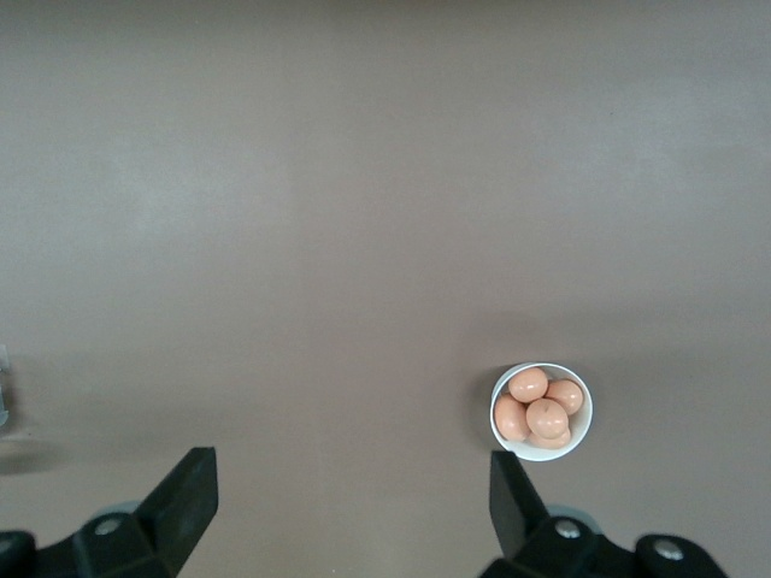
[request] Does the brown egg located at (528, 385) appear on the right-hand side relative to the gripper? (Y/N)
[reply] Y
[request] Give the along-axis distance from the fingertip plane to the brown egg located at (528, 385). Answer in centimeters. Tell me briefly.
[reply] Roughly 36 cm ahead of the tips.
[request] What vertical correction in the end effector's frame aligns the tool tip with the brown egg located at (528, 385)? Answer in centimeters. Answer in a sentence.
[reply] Shift 9 cm down.
